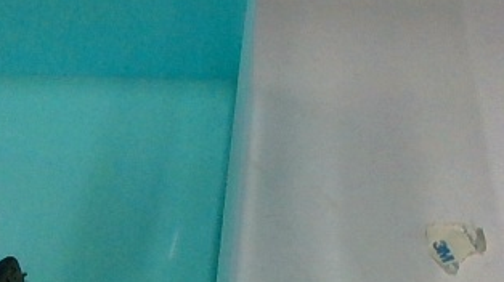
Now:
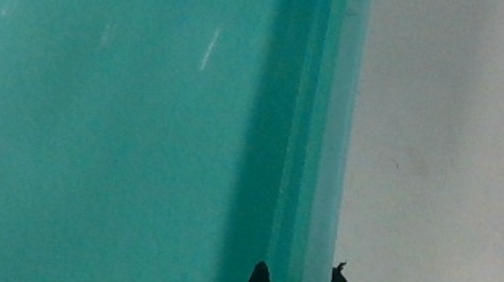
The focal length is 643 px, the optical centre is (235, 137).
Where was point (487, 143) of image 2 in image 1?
[366, 182]
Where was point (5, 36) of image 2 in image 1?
[76, 189]
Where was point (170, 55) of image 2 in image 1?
[176, 178]
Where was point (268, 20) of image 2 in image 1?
[227, 147]
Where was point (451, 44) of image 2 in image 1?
[333, 136]
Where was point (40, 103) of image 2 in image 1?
[105, 220]
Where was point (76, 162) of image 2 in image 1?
[134, 247]
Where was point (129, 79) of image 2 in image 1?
[154, 196]
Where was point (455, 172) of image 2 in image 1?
[351, 201]
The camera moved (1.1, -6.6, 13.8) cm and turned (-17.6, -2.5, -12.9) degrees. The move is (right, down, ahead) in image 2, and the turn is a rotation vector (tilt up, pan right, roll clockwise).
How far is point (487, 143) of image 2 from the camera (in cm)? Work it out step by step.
Same point in image 1: (366, 182)
Lens distortion: small
Corrected for the turn = (366, 182) rotated by (17.6, 2.5, 12.9) degrees = (407, 15)
Disparity in y = 15 - 143 = -128 px
Pixels from centre = 15 - 137 = -122 px
Depth = (focal length * move down - pixels from centre * move ahead) / disparity = (643 * (-6.6) - (-122) * 13.8) / (-128) = (-4243.8 - (-1683.6)) / (-128) = -2560.2 / (-128) = 20.0 cm
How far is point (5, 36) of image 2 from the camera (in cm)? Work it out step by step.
Same point in image 1: (76, 189)
Lens distortion: small
Corrected for the turn = (76, 189) rotated by (17.6, 2.5, 12.9) degrees = (116, -44)
Disparity in x = 116 - 5 = 111 px
Pixels from centre = 116 - 235 = -119 px
Depth = (focal length * move right - pixels from centre * move ahead) / disparity = (643 * 1.1 - (-119) * 13.8) / 111 = (707.3 - (-1642.2)) / 111 = 2349.5 / 111 = 21.2 cm
